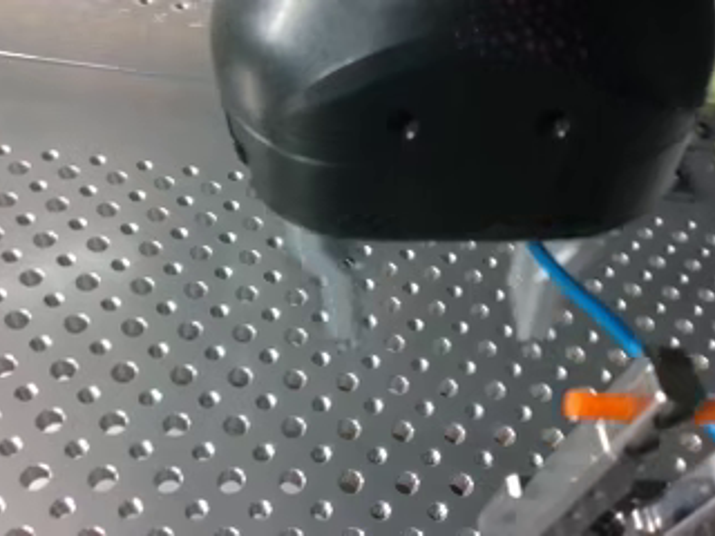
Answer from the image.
deeper object, the spot at (485,423) vs the orange-tabbed fork clip near (693,403): the spot at (485,423)
farther of the spot at (689,148) and the spot at (159,123): the spot at (689,148)
the spot at (146,173) camera depth: 31.4 centimetres
the spot at (385,282) depth: 29.5 centimetres
